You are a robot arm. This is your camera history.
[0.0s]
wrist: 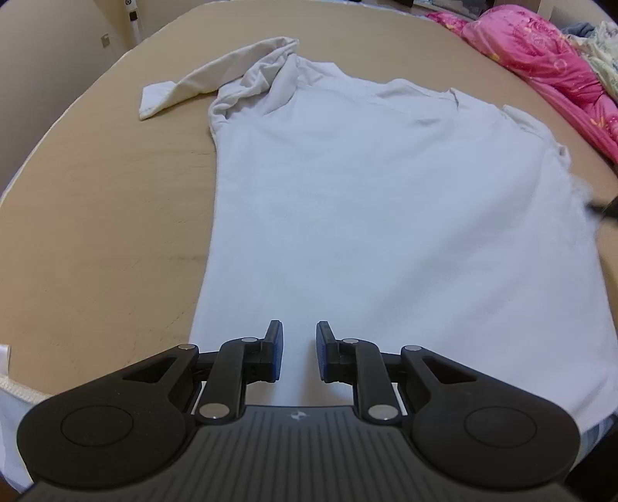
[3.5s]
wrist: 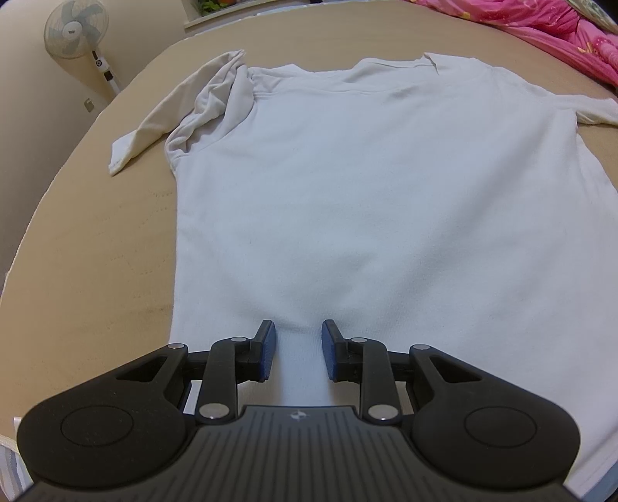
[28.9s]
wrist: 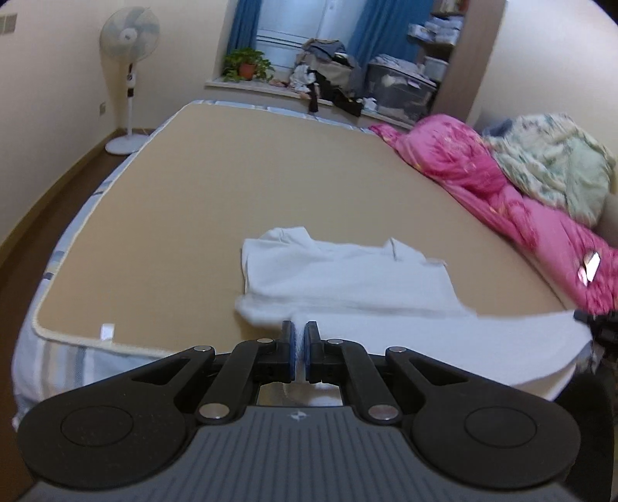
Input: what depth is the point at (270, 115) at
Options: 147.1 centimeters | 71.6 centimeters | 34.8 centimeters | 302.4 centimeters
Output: 147.1 centimeters
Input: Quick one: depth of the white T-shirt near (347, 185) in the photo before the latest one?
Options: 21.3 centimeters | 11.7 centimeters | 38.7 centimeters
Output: 21.3 centimeters
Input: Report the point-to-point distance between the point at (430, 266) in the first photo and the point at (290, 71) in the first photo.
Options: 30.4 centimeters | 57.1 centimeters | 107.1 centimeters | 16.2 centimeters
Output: 30.4 centimeters
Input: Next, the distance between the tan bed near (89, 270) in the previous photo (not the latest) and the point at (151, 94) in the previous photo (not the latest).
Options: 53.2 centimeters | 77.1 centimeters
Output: 53.2 centimeters
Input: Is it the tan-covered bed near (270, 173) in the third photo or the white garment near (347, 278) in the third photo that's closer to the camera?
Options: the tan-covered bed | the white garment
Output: the white garment
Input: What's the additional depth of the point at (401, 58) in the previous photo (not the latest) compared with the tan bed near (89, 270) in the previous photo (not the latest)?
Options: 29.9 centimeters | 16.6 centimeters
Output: 16.6 centimeters
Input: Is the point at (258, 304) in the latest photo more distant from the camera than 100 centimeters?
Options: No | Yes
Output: No
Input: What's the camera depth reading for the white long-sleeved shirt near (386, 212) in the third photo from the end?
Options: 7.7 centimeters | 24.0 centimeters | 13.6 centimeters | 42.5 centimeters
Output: 24.0 centimeters
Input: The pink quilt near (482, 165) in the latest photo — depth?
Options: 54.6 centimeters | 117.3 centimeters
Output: 117.3 centimeters
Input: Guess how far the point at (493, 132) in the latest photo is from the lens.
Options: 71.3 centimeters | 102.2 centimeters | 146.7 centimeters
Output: 146.7 centimeters
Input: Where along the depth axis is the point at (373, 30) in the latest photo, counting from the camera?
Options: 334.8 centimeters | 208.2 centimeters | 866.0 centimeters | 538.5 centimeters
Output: 208.2 centimeters
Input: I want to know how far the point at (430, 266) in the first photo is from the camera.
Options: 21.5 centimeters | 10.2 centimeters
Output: 21.5 centimeters
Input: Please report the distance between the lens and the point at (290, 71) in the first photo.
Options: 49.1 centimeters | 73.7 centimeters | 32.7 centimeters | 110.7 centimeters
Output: 32.7 centimeters
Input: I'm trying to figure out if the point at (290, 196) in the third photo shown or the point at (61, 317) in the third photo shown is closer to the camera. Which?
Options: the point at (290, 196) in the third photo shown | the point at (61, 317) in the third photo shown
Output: the point at (61, 317) in the third photo shown
